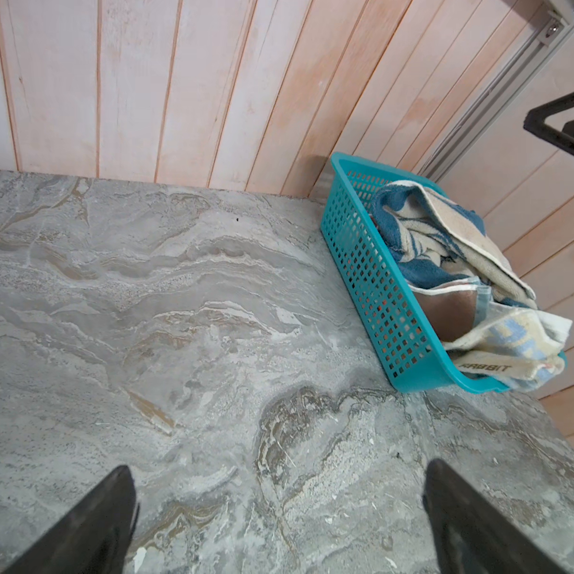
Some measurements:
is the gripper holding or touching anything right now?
no, the gripper is open and isn't holding anything.

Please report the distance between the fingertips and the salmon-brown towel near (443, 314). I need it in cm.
33.6 centimeters from the fingertips.

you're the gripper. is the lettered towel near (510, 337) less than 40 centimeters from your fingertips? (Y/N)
Y

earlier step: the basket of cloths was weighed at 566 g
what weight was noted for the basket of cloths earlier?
566 g

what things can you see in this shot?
a plastic basket with folded cloths in it, a marbled grey surface, pinkish plank-look walls, a metal strip, part of a black object at the right edge and the dark gripper fingers.

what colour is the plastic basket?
teal blue

